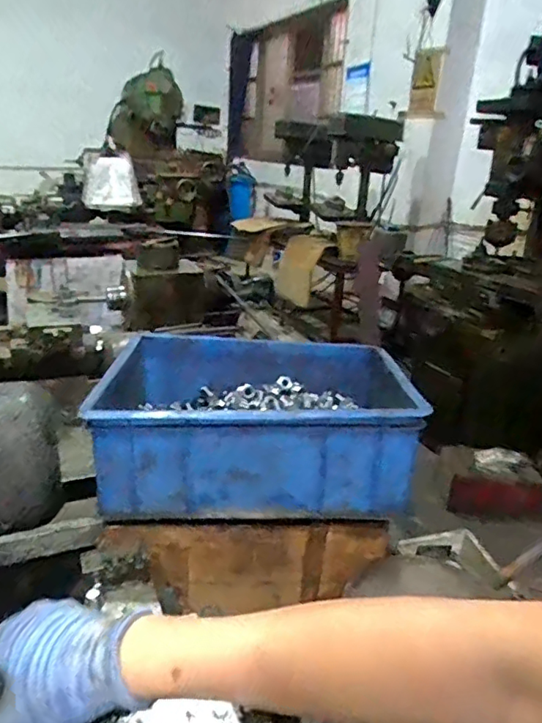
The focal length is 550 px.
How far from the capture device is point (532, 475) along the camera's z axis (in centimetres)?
218.3

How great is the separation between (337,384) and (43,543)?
53.2 centimetres

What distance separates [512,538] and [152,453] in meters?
1.806

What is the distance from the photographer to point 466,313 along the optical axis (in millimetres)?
2337

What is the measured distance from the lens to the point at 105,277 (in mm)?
2806

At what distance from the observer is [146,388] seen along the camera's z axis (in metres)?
0.872

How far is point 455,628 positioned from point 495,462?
2.109 metres

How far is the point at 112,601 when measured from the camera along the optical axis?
558 millimetres

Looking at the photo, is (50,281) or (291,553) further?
(50,281)

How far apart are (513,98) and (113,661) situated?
224.0 centimetres

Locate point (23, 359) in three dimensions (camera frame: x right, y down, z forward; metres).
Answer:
(-0.558, -0.005, 1.242)

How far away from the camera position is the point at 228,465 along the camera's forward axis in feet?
2.107

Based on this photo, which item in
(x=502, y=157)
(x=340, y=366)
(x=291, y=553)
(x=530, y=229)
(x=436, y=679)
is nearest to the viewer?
(x=436, y=679)

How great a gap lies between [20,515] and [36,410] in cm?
12.7

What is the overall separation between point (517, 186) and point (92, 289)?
2057 millimetres

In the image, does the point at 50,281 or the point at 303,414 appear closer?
the point at 303,414

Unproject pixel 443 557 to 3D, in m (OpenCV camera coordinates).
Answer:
(0.268, 0.305, 0.854)

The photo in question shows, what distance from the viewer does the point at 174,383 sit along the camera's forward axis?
0.882 metres

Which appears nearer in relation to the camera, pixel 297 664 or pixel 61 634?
pixel 297 664

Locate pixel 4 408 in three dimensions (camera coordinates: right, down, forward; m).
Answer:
(-0.325, 0.057, 0.671)

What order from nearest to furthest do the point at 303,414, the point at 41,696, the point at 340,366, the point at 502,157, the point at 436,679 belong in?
the point at 436,679 → the point at 41,696 → the point at 303,414 → the point at 340,366 → the point at 502,157

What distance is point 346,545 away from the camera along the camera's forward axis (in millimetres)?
691

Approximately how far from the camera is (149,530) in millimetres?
667
